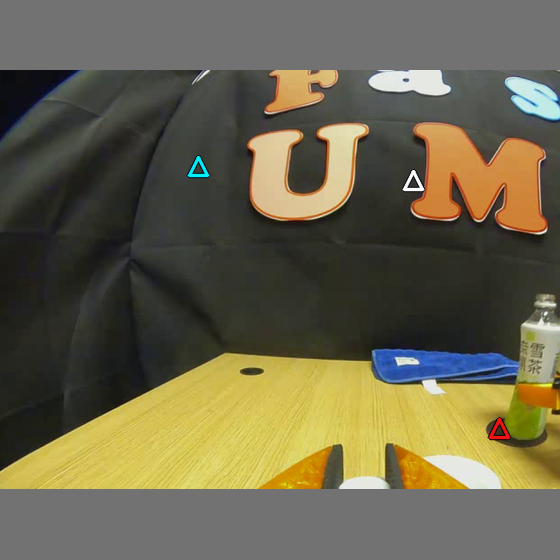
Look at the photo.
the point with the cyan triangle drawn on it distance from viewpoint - 28.0 in
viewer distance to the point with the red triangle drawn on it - 10.1 in
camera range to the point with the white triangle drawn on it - 22.8 in
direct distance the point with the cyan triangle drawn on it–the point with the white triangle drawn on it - 21.6 in
